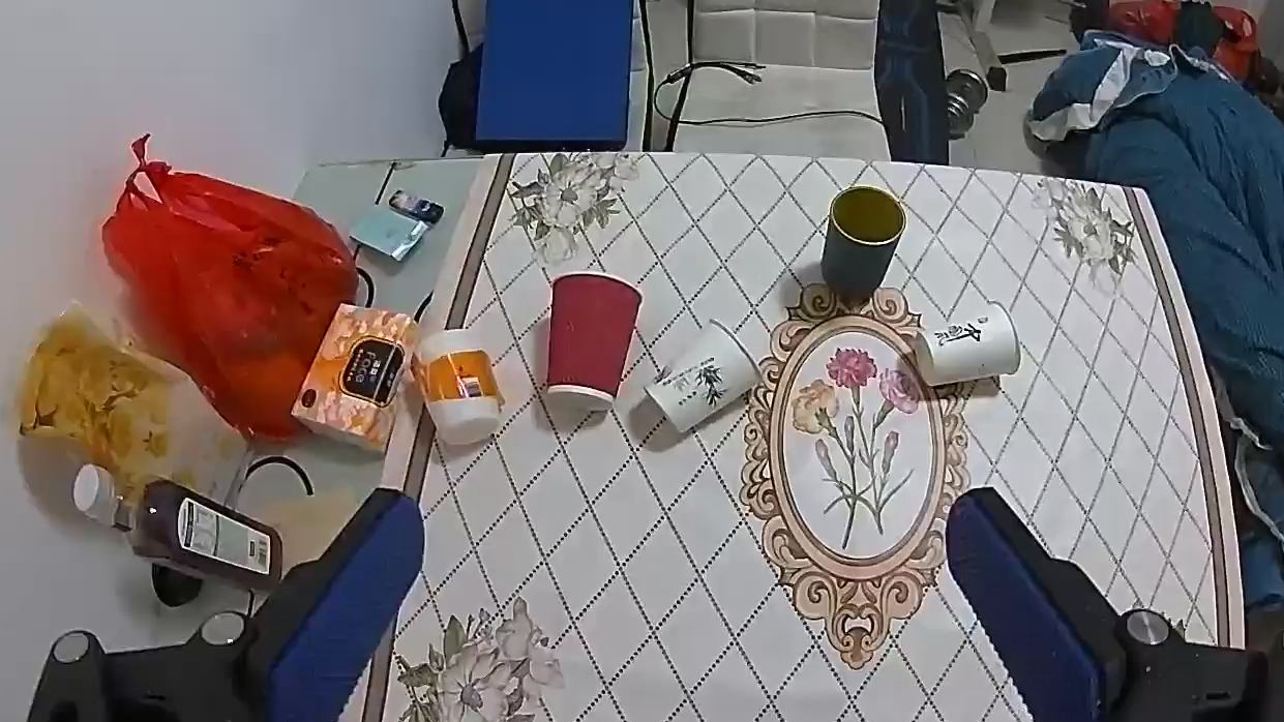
[request] Compute the norm of the vector from the worktop near column 636, row 637 to the orange box near column 356, row 377. Reply in plain English.
[reply] About 35.8 cm apart.
[request] How far does the red cup extend at its longest? Reply in plain English.
[reply] Approximately 11.7 cm.
[request] Estimate the real-world distance between the red plastic bag near column 225, row 284 and the orange-and-white jar near column 463, row 394. Reply in plain English.
[reply] Estimated: 27.2 cm.
[request] I'm wondering how far the dark bottle near column 197, row 529 is from the red cup near column 589, row 347. Reply in plain English.
[reply] They're about 39.5 cm apart.
